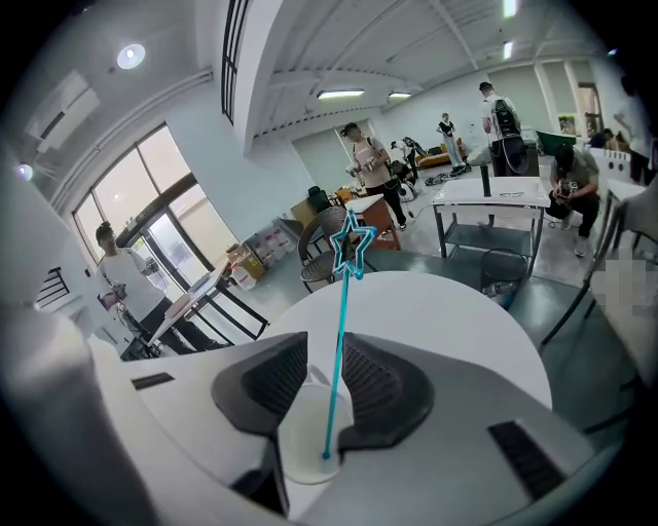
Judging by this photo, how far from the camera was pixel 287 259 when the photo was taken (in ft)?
10.234

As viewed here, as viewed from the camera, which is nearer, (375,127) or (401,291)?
(401,291)

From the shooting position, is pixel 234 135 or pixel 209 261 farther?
pixel 209 261

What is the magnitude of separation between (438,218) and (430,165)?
5.121 metres

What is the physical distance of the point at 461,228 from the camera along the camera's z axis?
1022 mm

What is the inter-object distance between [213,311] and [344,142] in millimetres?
5790

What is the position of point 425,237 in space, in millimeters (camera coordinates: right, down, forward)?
(1309, -266, 1855)

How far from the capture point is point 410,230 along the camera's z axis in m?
2.163

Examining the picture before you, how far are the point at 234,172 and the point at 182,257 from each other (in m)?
2.337

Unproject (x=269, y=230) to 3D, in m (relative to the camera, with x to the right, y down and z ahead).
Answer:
(-1.220, -0.584, 3.197)

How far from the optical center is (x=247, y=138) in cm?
229.5

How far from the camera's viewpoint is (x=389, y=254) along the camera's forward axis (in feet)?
5.115

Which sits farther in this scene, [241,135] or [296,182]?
[296,182]

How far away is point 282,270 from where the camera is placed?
9.105 feet

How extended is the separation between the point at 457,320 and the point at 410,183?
3654 mm

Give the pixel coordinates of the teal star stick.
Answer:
[338,338]

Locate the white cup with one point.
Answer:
[307,452]

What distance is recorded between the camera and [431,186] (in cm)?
312.1

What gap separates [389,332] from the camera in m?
0.230

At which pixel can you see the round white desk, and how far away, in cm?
(464, 318), 17.4 cm
